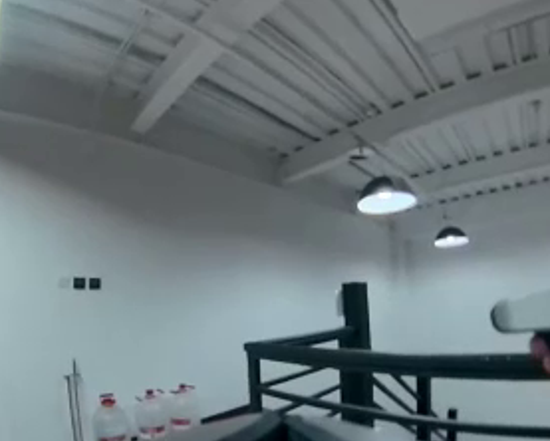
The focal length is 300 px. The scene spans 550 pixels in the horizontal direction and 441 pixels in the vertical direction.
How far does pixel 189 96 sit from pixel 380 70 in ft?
5.01

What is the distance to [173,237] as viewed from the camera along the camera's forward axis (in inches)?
98.52

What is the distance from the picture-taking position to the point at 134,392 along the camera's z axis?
188.4 cm

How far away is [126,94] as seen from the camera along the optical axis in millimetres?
2281

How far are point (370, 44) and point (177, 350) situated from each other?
2764 millimetres

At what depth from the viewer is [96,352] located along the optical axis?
179.4cm

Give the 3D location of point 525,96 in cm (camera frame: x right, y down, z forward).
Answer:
(187.8, -102.9, 188.2)

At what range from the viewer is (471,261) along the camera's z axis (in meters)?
4.88

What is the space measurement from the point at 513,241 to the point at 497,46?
3953mm

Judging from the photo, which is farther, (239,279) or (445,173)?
(445,173)

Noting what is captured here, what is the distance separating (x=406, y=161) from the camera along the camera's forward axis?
12.641 feet

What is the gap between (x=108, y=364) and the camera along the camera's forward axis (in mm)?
1823

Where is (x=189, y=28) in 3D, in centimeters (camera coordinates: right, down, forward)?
(-41.6, -97.5, 139.6)

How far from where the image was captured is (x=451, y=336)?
473.3 cm

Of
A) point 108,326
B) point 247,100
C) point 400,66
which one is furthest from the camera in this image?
point 247,100

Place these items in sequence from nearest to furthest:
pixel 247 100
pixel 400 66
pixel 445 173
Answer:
pixel 400 66
pixel 247 100
pixel 445 173

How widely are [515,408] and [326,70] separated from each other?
5.30m

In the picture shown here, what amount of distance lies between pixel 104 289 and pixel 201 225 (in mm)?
1053

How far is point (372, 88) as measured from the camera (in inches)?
95.65

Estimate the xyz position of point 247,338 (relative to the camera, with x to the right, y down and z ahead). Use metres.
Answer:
(-0.279, 1.170, 2.794)

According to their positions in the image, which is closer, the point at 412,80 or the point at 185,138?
the point at 412,80

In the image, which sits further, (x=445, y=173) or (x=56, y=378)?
(x=445, y=173)

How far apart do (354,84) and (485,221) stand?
13.504 ft
